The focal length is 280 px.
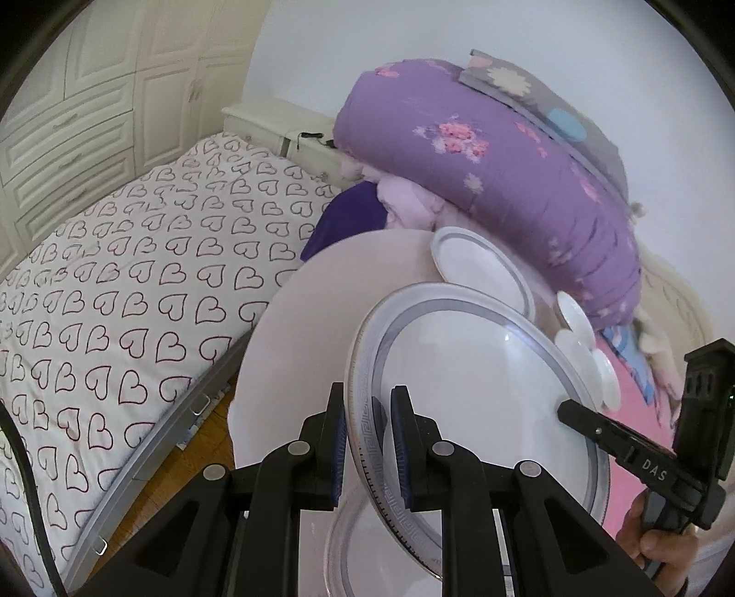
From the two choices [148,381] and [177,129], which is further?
[177,129]

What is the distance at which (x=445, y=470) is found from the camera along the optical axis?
0.071 m

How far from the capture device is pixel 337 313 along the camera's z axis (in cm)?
29.1

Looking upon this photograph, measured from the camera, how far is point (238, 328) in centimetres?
71.9

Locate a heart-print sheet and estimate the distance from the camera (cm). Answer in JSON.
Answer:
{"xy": [115, 299], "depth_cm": 57.3}

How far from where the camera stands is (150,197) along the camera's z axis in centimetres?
76.4

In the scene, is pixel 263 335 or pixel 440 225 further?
pixel 440 225

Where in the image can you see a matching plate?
[349, 542]

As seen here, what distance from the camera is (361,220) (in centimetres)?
74.1

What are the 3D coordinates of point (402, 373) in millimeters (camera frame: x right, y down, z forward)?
(19, 29, 150)

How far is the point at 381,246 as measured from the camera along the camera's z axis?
38.3 centimetres

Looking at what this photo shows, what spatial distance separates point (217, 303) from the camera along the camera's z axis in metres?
0.711

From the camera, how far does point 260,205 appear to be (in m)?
0.951

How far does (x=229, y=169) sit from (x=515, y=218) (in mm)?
1019

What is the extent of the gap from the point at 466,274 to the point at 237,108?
137.1 cm

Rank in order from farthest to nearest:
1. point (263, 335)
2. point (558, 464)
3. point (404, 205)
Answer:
point (404, 205) > point (263, 335) > point (558, 464)

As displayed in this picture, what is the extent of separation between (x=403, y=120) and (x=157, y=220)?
0.777m

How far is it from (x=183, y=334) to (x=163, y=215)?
1.437 ft

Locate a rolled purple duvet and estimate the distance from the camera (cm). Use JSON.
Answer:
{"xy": [483, 152], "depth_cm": 52.9}

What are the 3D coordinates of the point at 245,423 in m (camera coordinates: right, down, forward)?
(-0.095, 0.085, 0.209)
